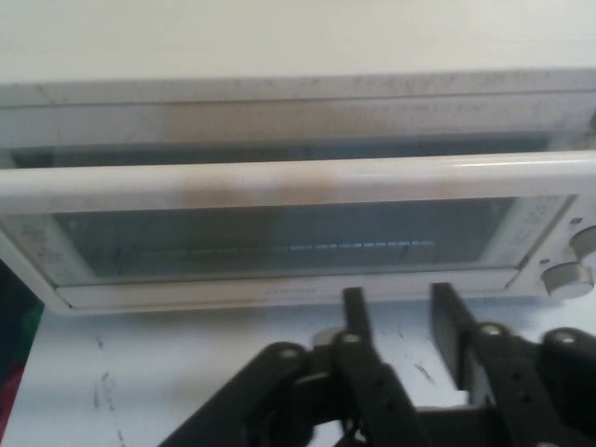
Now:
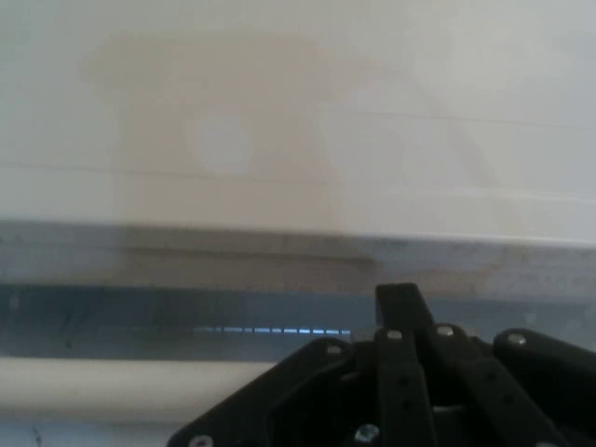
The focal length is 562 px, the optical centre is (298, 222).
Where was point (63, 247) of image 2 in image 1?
[93, 106]
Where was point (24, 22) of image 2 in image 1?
out of view
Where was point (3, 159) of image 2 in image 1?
[50, 50]
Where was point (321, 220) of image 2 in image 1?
[260, 69]
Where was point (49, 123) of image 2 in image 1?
[78, 28]
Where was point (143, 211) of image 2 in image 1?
[141, 72]
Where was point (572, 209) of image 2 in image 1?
[440, 49]
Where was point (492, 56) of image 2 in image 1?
out of view
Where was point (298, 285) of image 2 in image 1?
[258, 131]
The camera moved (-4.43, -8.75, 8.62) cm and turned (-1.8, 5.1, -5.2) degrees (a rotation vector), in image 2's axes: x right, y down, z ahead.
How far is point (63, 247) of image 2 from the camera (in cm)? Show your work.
Same point in image 1: (93, 106)
Lens distortion: small
Without the rotation = (93, 106) rotated by (1.8, -5.1, 5.2) degrees = (45, 61)
Parallax in y = 61 − 247 = -186 px
Pixels from centre = 61 − 222 = -161 px
Depth = (focal length × move down − pixels from centre × move ahead) ÷ parallax = (562 × (-8.75) − (-161) × 8.62) ÷ (-186) = (-4917.5 − (-1387.82)) ÷ (-186) = -3529.68 ÷ (-186) = 19.0 cm
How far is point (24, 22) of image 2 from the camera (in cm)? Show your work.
Same point in image 1: out of view, so can't triangulate
Depth ≈ 21.7 cm
